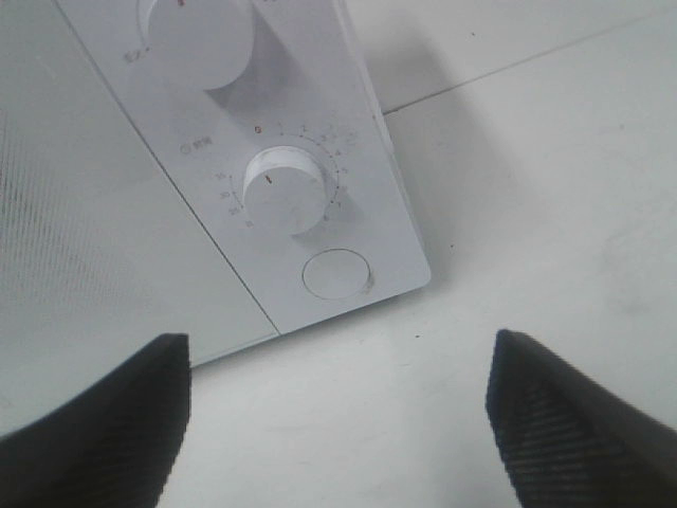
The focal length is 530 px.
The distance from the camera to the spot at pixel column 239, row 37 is 187 millimeters.
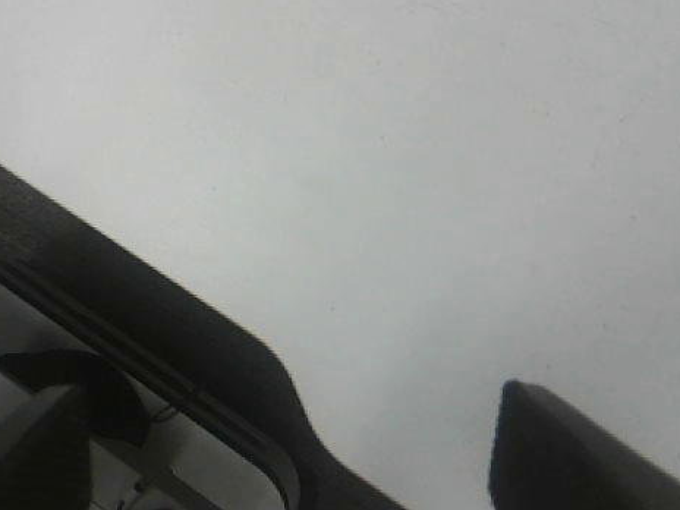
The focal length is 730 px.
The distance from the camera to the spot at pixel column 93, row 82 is 330 millimeters.
